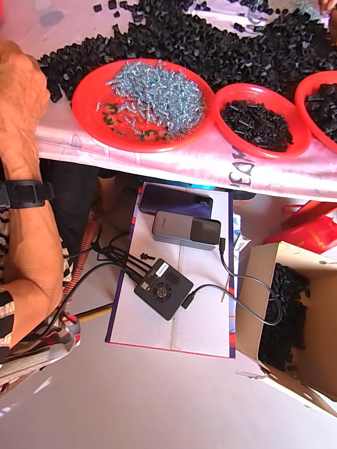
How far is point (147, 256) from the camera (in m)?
0.38
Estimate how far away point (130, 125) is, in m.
0.30
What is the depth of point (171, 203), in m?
0.43
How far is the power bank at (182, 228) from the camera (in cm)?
38.2
